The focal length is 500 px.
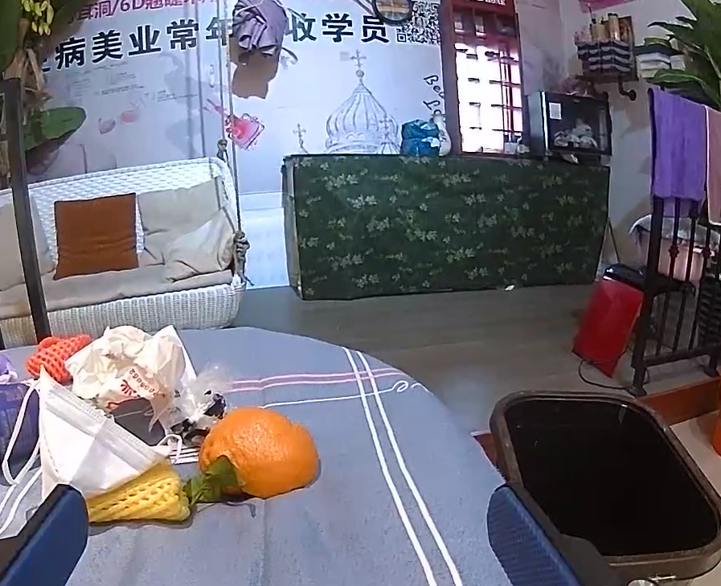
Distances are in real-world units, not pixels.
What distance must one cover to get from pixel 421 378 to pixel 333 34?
2095 millimetres

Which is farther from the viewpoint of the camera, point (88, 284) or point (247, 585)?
point (88, 284)

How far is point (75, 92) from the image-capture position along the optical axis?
2.355 meters

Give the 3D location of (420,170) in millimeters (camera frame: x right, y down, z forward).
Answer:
(324, -640, 2535)

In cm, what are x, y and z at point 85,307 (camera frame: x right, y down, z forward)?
(-88.8, 2.9, 143.5)

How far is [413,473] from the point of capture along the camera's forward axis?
0.351 meters

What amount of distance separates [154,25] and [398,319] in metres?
2.138

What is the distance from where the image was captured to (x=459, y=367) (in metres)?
1.773

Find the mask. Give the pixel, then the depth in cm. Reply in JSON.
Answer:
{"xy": [88, 443], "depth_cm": 27.0}

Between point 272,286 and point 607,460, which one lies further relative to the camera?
point 272,286

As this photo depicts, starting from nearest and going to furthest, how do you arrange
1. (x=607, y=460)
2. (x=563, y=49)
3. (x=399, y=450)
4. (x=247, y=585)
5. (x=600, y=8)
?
1. (x=247, y=585)
2. (x=399, y=450)
3. (x=607, y=460)
4. (x=600, y=8)
5. (x=563, y=49)

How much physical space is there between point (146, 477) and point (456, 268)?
248.6 cm

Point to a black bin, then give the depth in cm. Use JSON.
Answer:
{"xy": [606, 475], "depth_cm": 54.8}

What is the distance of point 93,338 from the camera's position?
4.766 feet

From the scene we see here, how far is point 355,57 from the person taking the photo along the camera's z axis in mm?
2722

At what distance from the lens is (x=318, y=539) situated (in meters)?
0.277

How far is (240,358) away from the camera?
57.3cm

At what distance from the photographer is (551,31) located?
2926 millimetres

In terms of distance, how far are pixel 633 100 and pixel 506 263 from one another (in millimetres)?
1343
